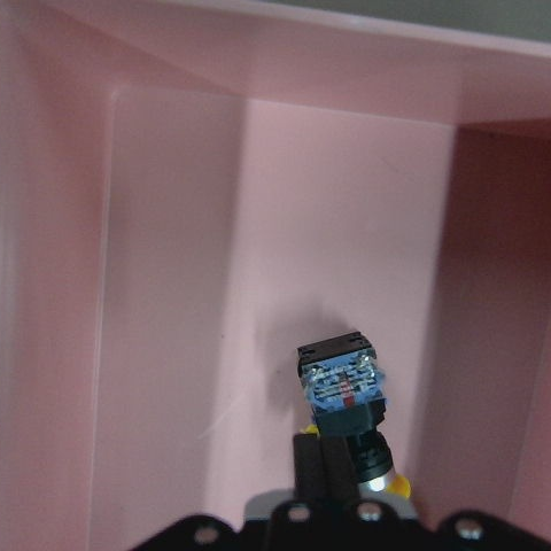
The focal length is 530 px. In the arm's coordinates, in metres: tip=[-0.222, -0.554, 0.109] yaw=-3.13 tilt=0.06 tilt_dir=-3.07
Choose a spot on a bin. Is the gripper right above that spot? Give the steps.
Bin: pixel (222, 184)
Spot straight below the gripper: (292, 375)
Offset right in the image: about -0.031 m
Offset up in the image: about 0.092 m
Image right, in the arm's axes = (cos(yaw), sin(yaw)) = (cos(-3.13), sin(-3.13)) = (-1.000, -0.012)
Image up, in the arm's axes = (-sin(yaw), cos(yaw)) = (0.012, -1.000)
Move = offset right * image right + offset up * image up = -0.031 * (-1.000, -0.012) + 0.092 * (0.012, -1.000) = (0.032, -0.092) m
Goal = tip + move = (-0.222, -0.554) + (0.032, -0.092) = (-0.190, -0.646) m
Length of the move = sqrt(0.032^2 + (-0.092)^2) = 0.097 m
Lined up (within 0.02 m)? 0.097 >= 0.02, so no
